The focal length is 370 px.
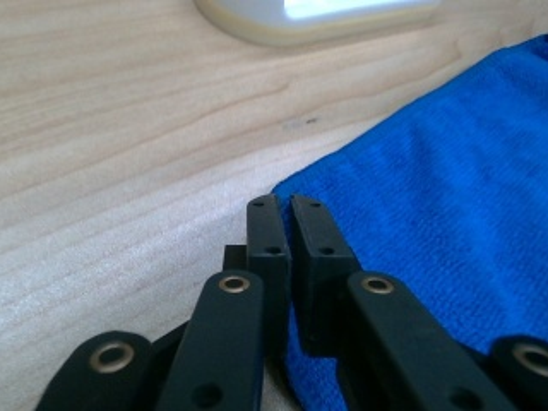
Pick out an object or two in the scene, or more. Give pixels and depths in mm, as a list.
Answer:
- cloth [483, 187]: 160 mm

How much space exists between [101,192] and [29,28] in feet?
0.26

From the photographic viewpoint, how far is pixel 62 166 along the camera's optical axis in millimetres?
110

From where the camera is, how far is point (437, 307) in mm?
108

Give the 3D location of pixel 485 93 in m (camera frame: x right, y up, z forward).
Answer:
(0.111, 0.059, 0.203)

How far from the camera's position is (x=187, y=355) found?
5.4cm

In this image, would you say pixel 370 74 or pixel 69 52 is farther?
pixel 370 74

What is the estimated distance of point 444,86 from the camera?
19.9 cm

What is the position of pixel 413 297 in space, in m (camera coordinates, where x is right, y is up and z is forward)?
(0.025, -0.016, 0.068)

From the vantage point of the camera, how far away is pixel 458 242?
0.14m

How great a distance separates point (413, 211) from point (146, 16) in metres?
0.14

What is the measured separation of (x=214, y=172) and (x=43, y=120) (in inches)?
2.29

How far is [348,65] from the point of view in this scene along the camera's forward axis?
7.30 inches

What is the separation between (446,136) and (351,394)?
0.451ft

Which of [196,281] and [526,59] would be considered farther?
[526,59]

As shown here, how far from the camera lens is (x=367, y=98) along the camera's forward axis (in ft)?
0.58

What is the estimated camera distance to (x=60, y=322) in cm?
8.8

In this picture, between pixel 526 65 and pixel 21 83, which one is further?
pixel 526 65
